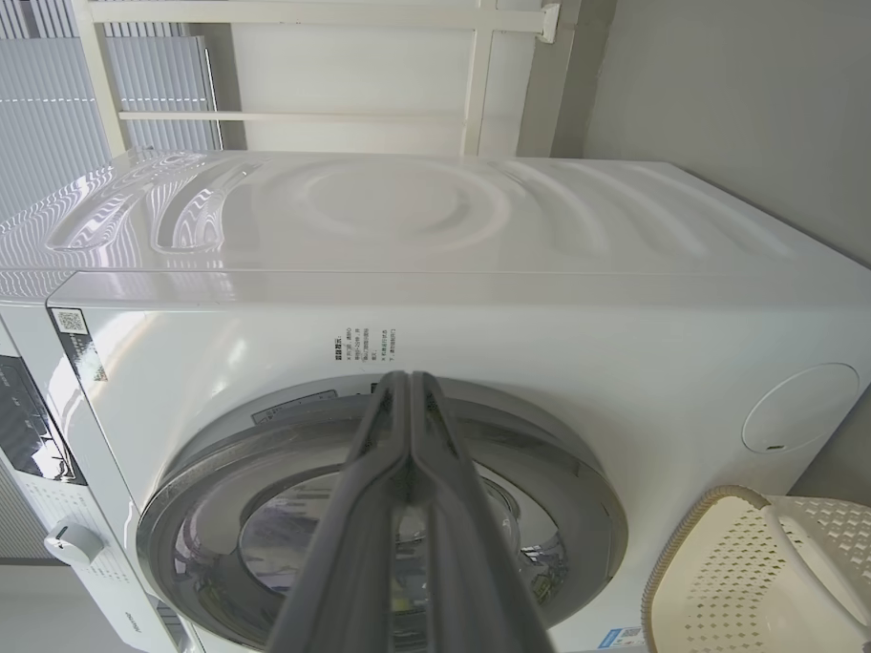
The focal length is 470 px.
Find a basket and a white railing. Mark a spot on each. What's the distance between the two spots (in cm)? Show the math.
Basket: pixel (741, 570), depth ~ 50.8 cm
White railing: pixel (482, 19), depth ~ 89.3 cm
Difference in the image plane ~ 88.1 cm
Depth difference = 89.3 - 50.8 = 38.5 cm
Straight-line distance = sqrt(difference in the image plane**2 + depth difference**2) = sqrt(88.1**2 + 38.5**2) = 96.1 cm
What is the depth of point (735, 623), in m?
0.508
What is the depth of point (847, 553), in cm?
30.6
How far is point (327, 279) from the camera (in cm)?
33.4
